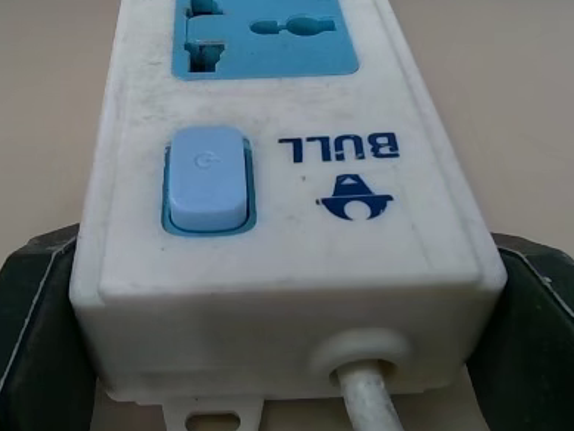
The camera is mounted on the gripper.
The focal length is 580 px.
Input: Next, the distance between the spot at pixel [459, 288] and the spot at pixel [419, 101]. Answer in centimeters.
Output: 3.4 cm
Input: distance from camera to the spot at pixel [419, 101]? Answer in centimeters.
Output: 9.4 cm
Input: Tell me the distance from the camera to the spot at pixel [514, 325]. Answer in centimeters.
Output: 7.6 cm
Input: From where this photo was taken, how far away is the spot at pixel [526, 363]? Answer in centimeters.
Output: 7.4 cm
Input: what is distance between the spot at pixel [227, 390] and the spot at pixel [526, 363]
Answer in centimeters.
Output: 3.9 cm
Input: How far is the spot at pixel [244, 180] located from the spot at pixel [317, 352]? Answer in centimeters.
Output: 2.4 cm
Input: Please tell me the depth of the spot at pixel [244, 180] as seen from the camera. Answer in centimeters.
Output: 7.5 cm
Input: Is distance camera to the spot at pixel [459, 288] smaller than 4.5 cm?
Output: No
